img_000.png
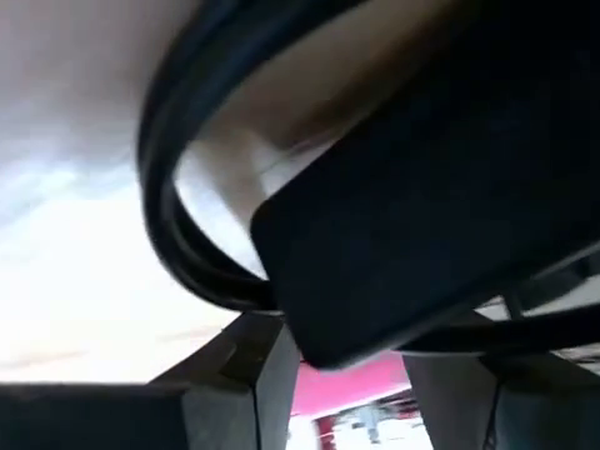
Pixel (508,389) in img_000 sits six centimetres from the camera.
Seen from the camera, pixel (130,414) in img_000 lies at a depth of four centimetres.
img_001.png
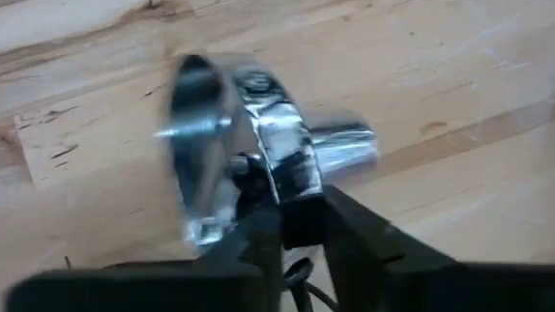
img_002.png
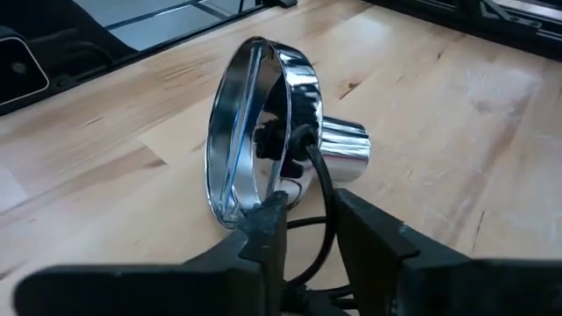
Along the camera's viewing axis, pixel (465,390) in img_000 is seven centimetres out.
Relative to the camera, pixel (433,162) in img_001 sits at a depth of nineteen centimetres.
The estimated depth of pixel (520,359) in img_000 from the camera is six centimetres.
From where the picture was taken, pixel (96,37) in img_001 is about eighteen centimetres away.
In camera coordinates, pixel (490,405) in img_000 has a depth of six centimetres.
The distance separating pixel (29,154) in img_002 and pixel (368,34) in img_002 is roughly thirty-six centimetres.
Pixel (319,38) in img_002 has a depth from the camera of thirty-four centimetres.
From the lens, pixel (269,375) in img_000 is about seven centimetres away.
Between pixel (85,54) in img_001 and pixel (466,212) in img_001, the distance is twenty-four centimetres.
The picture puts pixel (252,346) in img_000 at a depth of seven centimetres.
